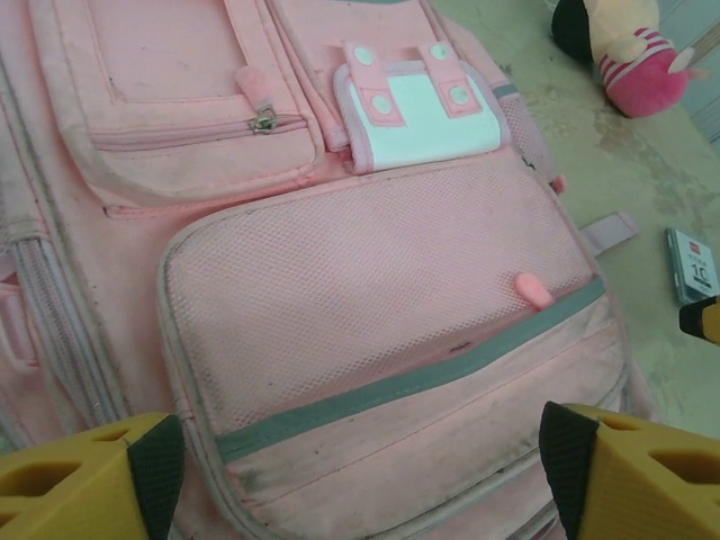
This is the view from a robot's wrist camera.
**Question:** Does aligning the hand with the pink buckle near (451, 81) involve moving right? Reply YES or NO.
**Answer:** YES

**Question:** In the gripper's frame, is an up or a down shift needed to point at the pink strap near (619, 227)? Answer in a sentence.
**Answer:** In the tool frame, pointing straight at the pink strap near (619, 227) requires the gripper to move down.

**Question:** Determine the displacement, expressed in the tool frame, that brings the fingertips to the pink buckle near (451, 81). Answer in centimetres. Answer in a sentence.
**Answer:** In the gripper frame, the offset from the fingertips to the pink buckle near (451, 81) is 6.0 cm right, 5.6 cm up and 23.8 cm forward.

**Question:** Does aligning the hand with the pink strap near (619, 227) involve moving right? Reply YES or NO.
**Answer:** YES

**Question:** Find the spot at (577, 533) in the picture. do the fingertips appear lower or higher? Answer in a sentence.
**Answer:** In the picture, the fingertips appear higher than the spot at (577, 533).

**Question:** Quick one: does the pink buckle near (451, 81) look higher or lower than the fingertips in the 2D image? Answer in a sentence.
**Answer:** In the 2D image, the pink buckle near (451, 81) appears higher than the fingertips.

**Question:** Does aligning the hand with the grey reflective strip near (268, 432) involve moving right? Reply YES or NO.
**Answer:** NO

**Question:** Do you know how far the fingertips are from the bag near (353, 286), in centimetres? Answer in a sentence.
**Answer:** The gap between the jaw tips and the bag near (353, 286) is about 10.1 cm.

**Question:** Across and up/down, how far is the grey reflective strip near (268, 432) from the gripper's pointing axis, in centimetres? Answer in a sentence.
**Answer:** In gripper coordinates, pointing the fingers straight at the grey reflective strip near (268, 432) calls for a shift of 3.1 cm left and 4.6 cm down.

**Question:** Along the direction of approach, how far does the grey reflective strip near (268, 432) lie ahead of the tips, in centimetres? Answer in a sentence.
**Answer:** The forward offset of the grey reflective strip near (268, 432) from the gripper's fingertips along the approach axis is 4.2 cm.

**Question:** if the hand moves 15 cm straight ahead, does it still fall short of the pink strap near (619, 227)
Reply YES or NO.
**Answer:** YES

